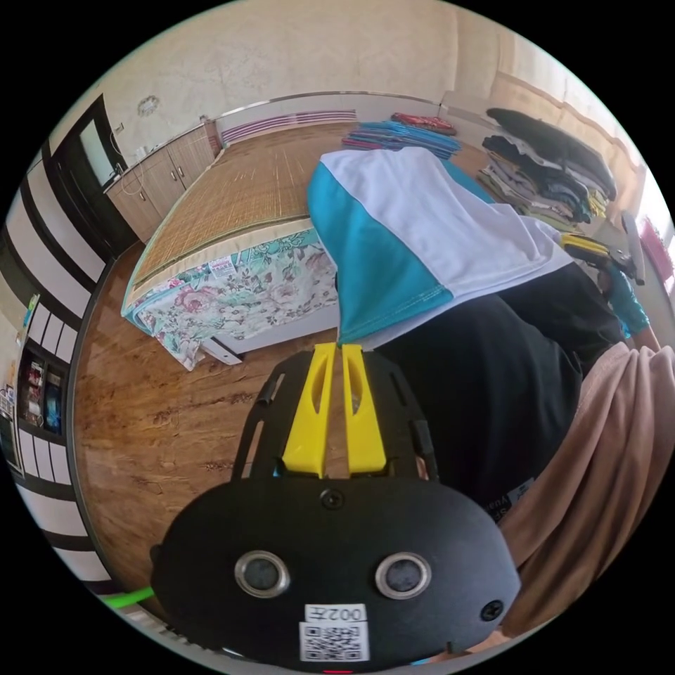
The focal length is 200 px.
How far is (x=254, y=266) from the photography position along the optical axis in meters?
0.360

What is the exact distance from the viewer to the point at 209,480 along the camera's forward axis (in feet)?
1.926

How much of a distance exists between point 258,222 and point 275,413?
0.408m

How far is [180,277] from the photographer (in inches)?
12.43

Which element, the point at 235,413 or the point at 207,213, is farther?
the point at 235,413

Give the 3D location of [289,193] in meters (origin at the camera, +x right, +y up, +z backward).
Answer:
(-0.126, 0.370, -0.402)

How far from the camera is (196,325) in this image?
0.448 m

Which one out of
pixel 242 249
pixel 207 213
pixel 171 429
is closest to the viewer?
pixel 242 249

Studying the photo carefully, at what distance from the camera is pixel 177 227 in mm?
402

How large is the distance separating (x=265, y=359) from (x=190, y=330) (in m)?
0.369

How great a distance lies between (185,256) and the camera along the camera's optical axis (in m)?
0.324

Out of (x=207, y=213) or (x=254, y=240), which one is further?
(x=207, y=213)

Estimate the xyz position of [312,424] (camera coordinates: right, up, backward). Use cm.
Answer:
(-1.1, -3.2, -7.3)

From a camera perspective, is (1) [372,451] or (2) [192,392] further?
(2) [192,392]

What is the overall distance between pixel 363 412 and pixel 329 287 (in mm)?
440

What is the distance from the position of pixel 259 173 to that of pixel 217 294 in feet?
1.704

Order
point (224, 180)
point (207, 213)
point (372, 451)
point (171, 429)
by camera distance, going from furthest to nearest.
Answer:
point (171, 429) > point (224, 180) > point (207, 213) > point (372, 451)

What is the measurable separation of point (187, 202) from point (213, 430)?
91.6 cm

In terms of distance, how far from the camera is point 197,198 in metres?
0.491

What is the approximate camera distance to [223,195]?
17.89 inches

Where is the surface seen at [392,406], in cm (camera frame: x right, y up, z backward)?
(2.2, -2.7, -7.9)

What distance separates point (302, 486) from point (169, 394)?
1100 mm

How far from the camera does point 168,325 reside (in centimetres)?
41.0
